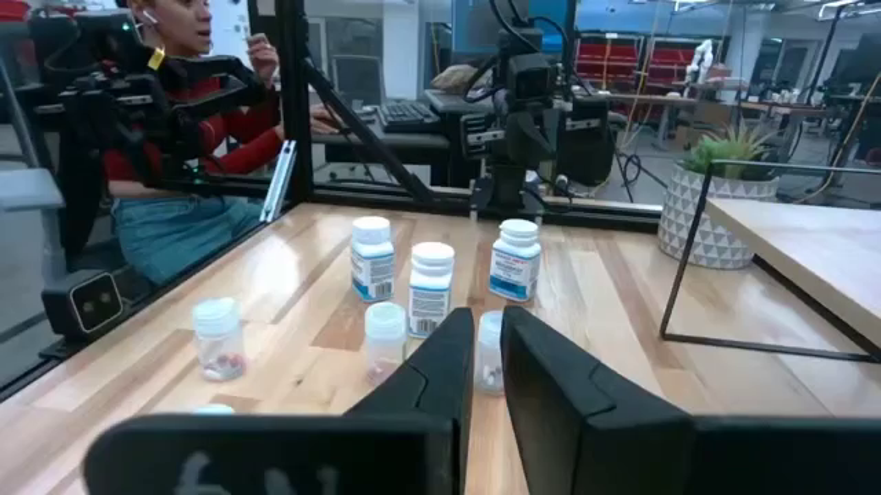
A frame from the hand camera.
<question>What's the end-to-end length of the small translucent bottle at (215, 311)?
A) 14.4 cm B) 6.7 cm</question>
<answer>B</answer>
